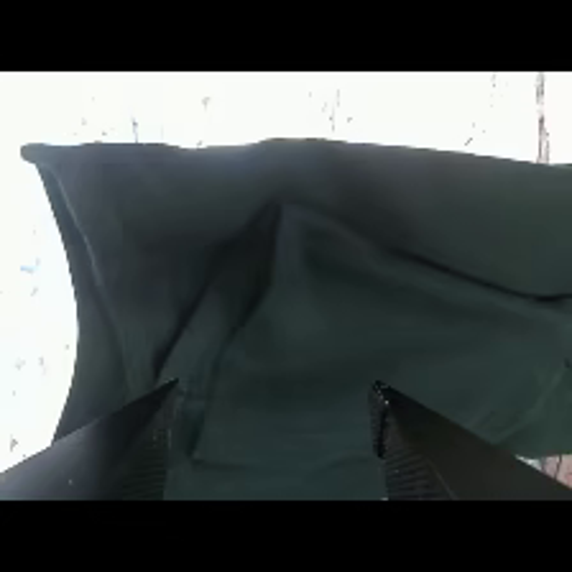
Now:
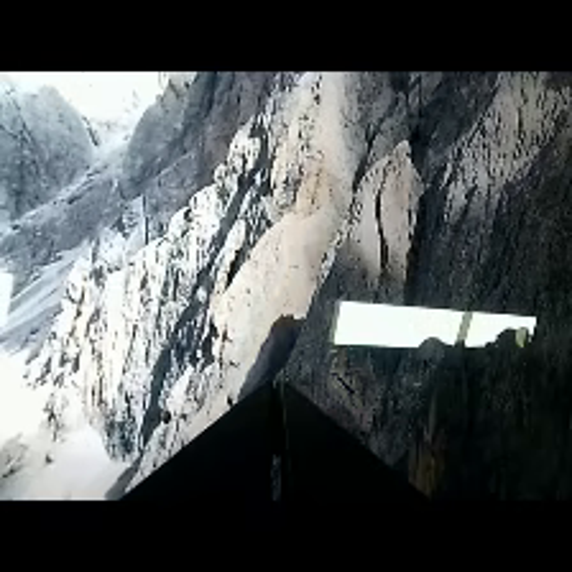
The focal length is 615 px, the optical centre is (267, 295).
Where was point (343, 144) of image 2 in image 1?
out of view
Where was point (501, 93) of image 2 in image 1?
out of view
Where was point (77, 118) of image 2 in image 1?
out of view
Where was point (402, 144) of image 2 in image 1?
out of view
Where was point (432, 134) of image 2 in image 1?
out of view
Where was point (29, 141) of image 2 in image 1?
out of view
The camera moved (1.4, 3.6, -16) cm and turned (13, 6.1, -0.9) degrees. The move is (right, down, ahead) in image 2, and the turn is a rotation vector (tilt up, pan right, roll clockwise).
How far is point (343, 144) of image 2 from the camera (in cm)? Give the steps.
In image 1: out of view, so can't triangulate
Estimated depth: about 44.6 cm
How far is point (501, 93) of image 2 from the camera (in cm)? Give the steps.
In image 1: out of view, so can't triangulate
Estimated depth: about 49.2 cm
